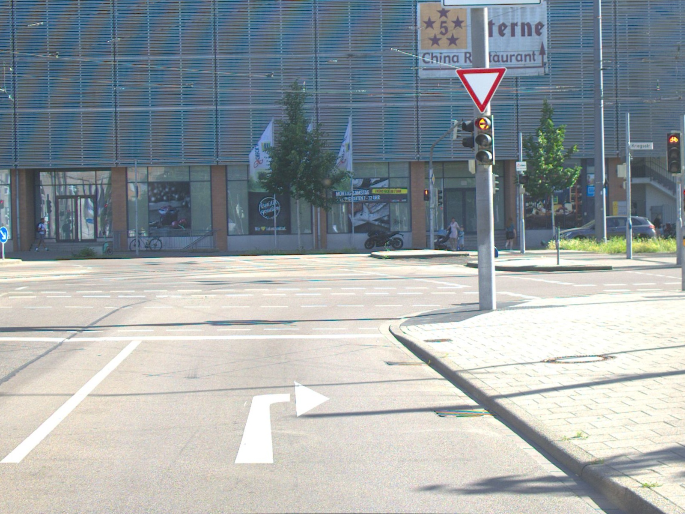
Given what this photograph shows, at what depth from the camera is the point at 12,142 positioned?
7826 cm

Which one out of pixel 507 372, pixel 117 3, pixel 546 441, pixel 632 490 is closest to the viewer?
pixel 632 490

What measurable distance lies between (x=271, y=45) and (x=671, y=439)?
69640 mm

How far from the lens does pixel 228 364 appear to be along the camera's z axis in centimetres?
1642

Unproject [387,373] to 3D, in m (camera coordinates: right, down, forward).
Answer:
(0.48, 1.22, 15.46)

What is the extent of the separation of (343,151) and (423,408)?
216ft

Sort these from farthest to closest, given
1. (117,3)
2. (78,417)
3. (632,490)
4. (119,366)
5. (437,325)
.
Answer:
(117,3)
(437,325)
(119,366)
(78,417)
(632,490)

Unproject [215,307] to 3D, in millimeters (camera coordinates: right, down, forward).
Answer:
(-2269, 894, 26141)

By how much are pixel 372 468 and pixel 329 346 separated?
362 inches

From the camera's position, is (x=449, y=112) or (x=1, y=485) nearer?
(x=1, y=485)

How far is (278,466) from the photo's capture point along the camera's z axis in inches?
381

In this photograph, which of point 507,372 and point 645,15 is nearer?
point 507,372

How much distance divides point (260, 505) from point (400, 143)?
232 feet

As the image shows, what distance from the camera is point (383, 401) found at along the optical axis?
43.2 feet

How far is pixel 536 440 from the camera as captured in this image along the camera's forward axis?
35.3 feet

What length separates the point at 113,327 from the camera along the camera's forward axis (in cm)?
2198

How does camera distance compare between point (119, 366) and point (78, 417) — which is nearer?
point (78, 417)

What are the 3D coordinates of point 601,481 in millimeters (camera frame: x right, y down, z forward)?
(1547, 1328, 8756)

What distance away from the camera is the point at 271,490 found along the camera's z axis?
883cm

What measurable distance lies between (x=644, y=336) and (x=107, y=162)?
62922mm

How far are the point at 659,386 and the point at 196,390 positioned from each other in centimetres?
434

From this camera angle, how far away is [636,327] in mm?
19269

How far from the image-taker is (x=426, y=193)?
79121 millimetres
